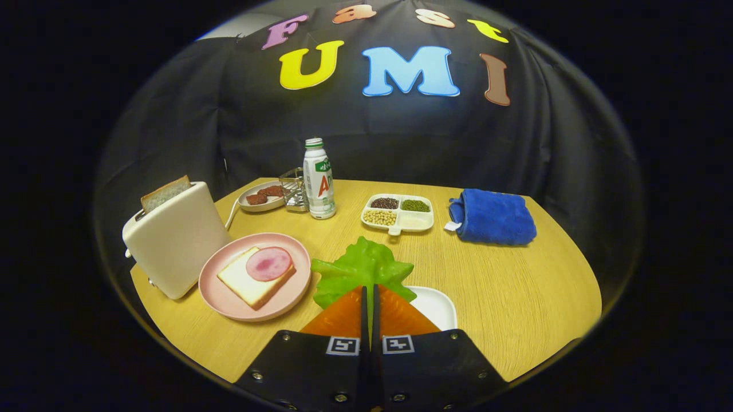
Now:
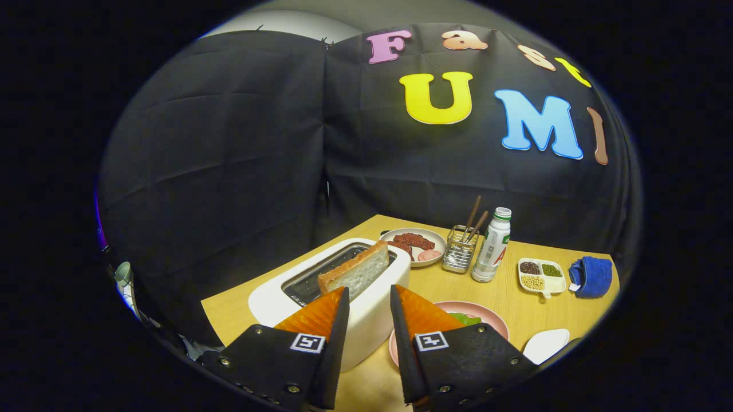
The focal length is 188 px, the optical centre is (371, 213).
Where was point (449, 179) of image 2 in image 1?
[312, 134]
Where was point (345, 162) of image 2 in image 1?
[233, 137]
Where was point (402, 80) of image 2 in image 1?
[281, 58]
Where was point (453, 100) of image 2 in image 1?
[320, 65]
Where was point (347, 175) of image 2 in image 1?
[236, 149]
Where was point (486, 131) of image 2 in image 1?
[350, 86]
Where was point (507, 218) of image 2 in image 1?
[318, 145]
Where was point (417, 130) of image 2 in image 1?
[290, 97]
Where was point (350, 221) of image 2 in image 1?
hidden
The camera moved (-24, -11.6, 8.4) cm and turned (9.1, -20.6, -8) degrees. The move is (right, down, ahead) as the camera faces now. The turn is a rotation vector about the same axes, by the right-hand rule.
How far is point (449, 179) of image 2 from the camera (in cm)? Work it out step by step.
Match in image 1: (312, 134)
Lens distortion: too large to triangulate
Depth by eye ≈ 69.4 cm
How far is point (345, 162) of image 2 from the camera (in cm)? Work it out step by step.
Match in image 1: (233, 137)
Lens distortion: too large to triangulate
Depth by eye ≈ 94.0 cm
